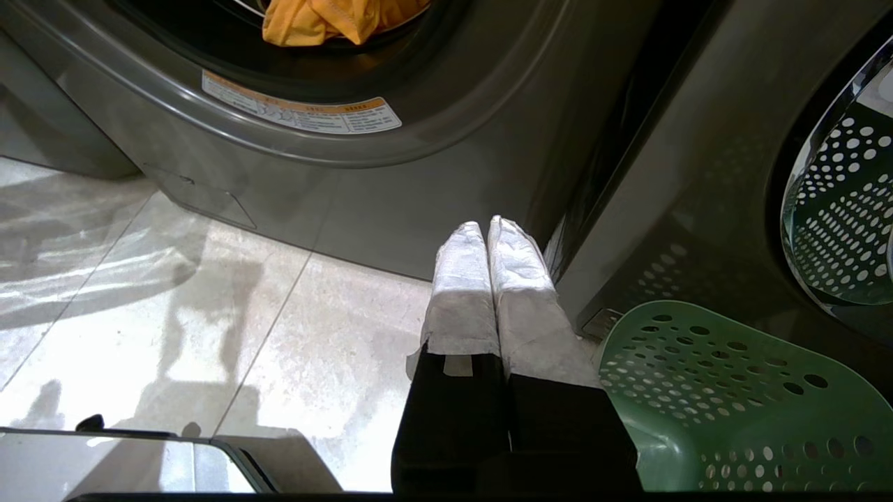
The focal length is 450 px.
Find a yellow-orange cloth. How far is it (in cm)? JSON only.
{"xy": [302, 21], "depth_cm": 49.2}
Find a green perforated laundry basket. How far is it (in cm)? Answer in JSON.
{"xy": [755, 417], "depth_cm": 52.4}
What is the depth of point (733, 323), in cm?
41.0
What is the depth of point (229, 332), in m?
0.741
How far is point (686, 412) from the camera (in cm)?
60.1
